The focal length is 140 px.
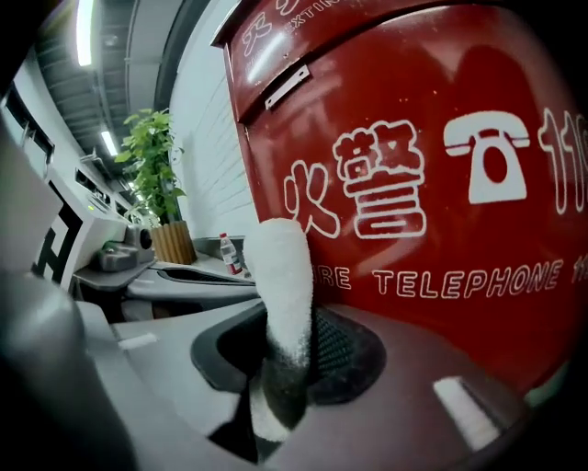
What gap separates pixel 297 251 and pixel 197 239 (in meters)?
1.72

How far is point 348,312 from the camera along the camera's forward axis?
7.3cm

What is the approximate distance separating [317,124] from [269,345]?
0.15 metres

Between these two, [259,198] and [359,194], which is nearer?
[359,194]

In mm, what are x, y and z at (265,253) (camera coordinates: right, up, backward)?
(-19, -16, -91)

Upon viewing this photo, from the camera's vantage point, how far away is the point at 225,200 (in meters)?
0.71

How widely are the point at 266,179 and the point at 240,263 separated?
589 mm

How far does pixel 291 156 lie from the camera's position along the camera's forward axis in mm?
95

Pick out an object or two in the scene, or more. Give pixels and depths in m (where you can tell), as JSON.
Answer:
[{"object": "potted plant", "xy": [155, 185]}, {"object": "white cloth", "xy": [280, 285], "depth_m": 0.082}]

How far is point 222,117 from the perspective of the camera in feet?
1.75

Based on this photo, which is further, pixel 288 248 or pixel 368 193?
pixel 288 248

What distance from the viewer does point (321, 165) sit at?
82 millimetres

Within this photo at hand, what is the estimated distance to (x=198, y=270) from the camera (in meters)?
0.11

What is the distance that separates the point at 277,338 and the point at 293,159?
0.404ft

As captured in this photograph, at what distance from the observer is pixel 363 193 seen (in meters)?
0.07

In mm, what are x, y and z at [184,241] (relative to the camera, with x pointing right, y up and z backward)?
(-960, -100, -1033)

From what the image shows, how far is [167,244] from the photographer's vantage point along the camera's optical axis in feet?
2.93

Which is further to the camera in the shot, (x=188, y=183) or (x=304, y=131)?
(x=188, y=183)
